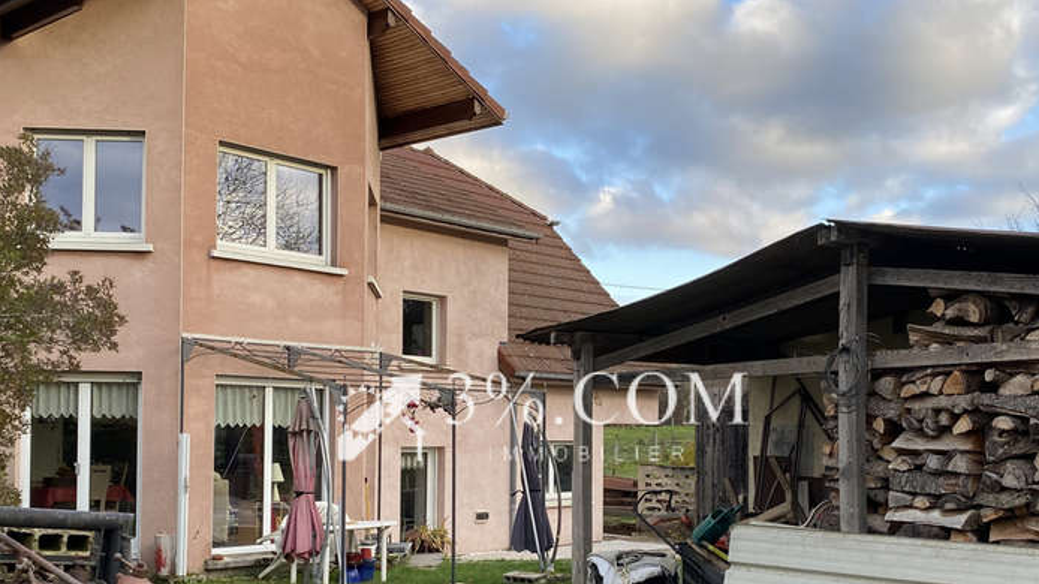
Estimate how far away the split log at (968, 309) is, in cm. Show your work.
Edges: (940, 310), (997, 310)
Physical size ≈ 38.5 cm
Apparent size = 997 − 940 = 57 px
Focal length ≈ 1040 px
Depth = focal length × physical size / apparent size = 1040 × 38.5 / 57 = 702.5 cm
